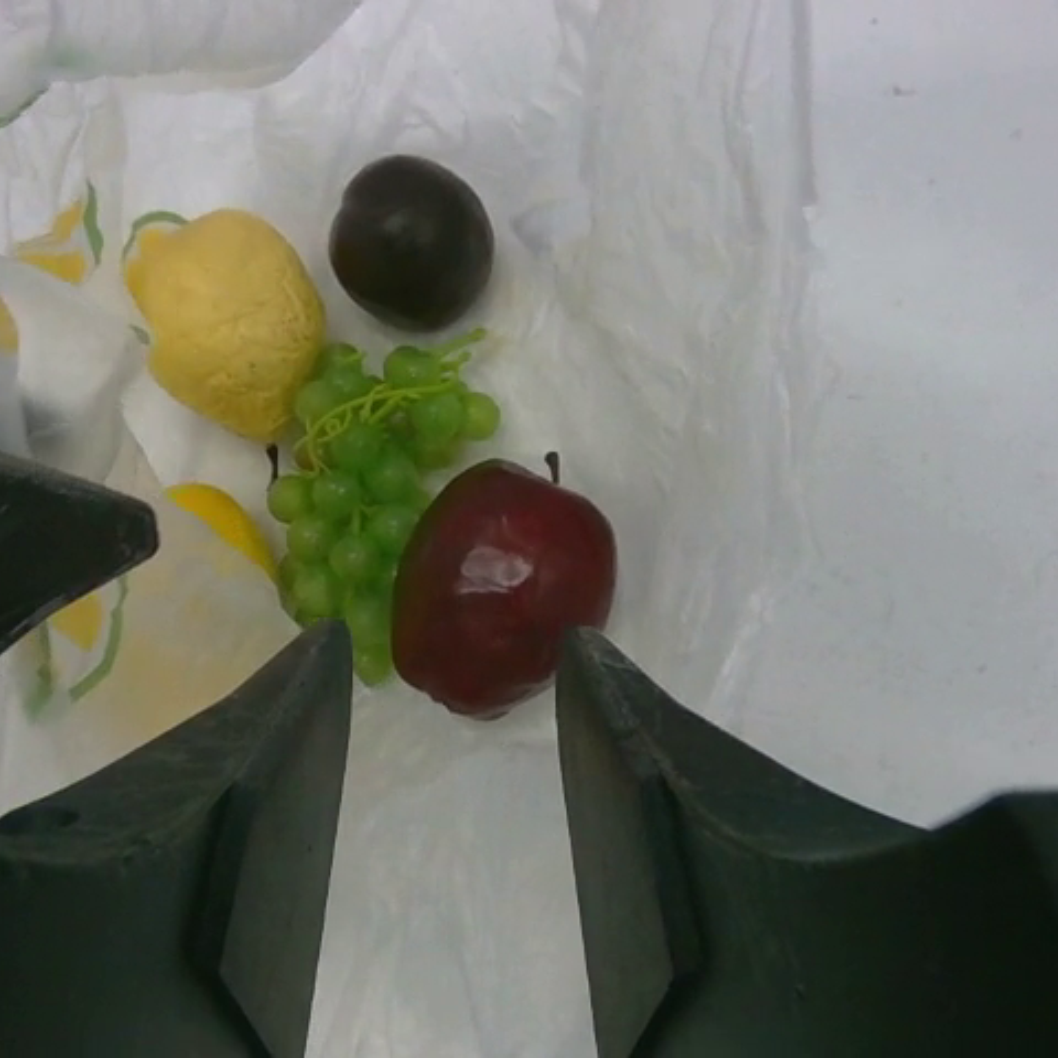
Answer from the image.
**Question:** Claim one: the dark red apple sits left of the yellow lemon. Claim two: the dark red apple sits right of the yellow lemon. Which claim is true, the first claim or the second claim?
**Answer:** the second claim

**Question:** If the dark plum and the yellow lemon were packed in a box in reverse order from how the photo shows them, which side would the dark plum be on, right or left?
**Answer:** left

